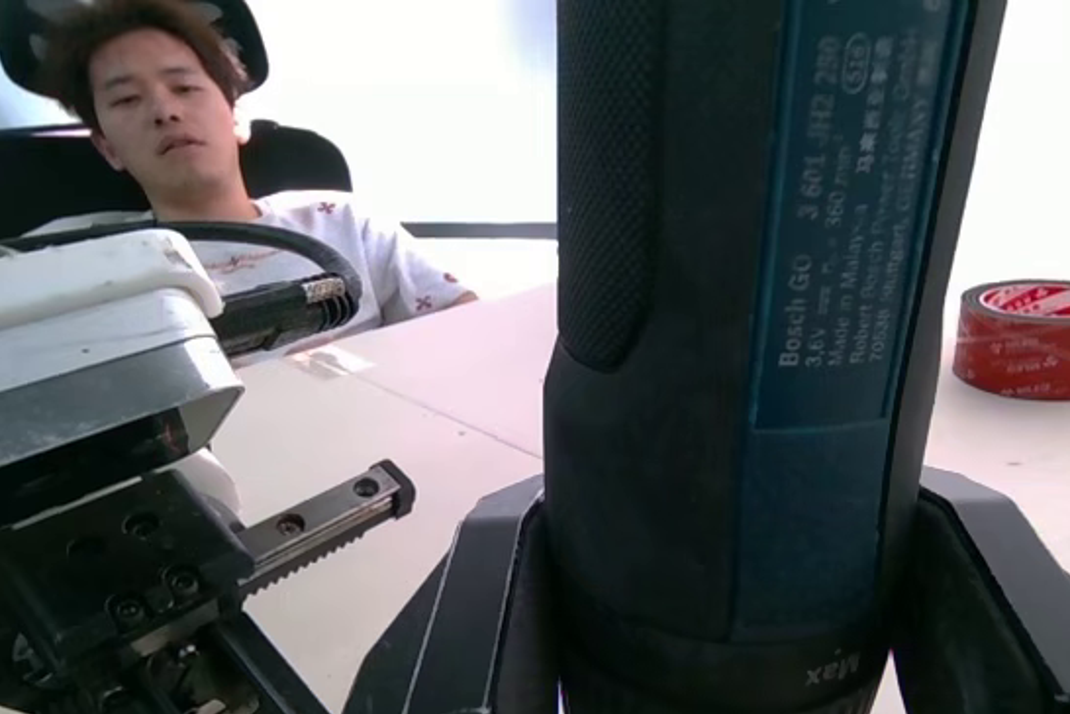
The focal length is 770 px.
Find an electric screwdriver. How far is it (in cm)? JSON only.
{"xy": [765, 155], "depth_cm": 5.6}
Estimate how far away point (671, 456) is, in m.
0.065
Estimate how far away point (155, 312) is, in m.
0.095
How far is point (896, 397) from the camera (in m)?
0.065
